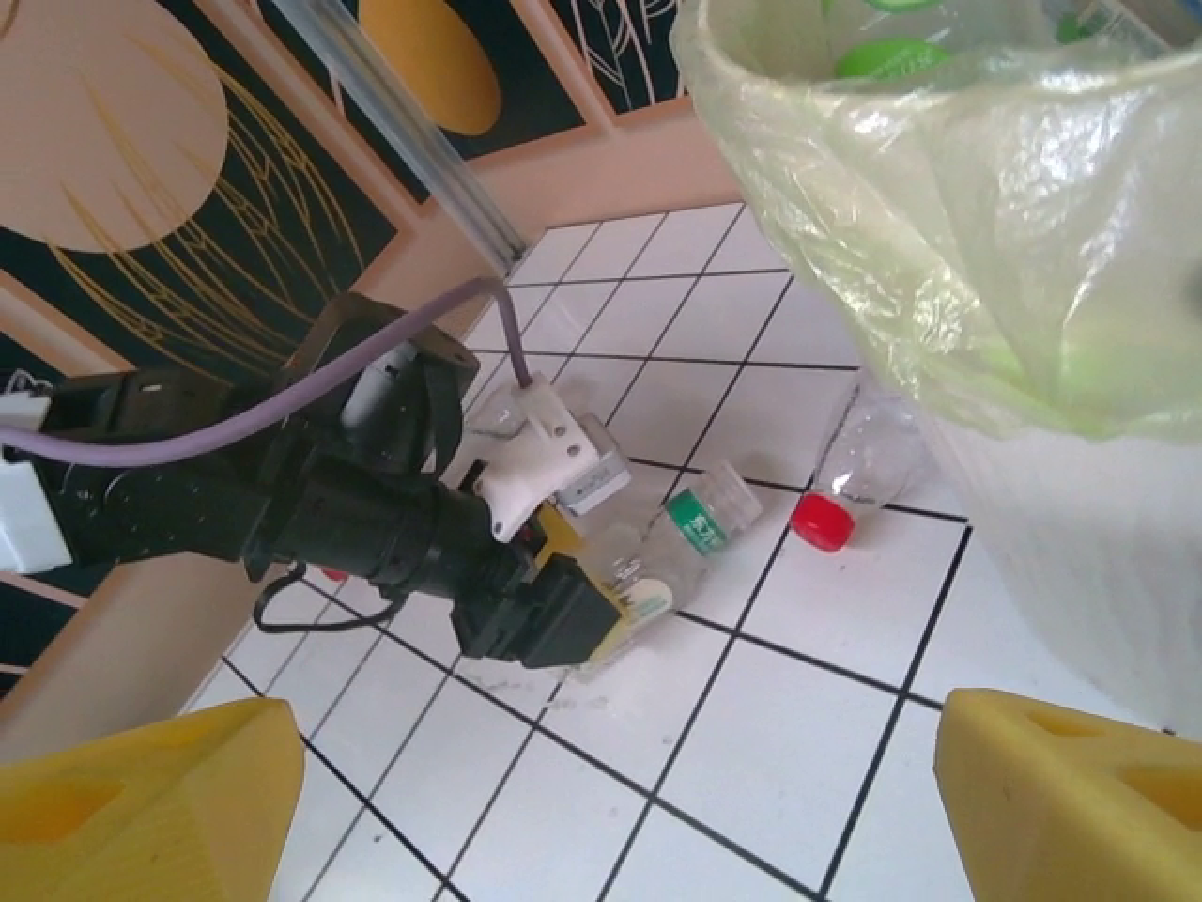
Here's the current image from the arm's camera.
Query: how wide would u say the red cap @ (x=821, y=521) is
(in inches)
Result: 1.2
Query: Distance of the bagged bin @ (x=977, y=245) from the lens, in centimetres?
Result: 11.8
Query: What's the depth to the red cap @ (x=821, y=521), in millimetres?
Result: 389
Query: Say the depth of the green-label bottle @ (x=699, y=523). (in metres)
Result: 0.443
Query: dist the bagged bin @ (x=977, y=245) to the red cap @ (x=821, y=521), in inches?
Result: 11.2
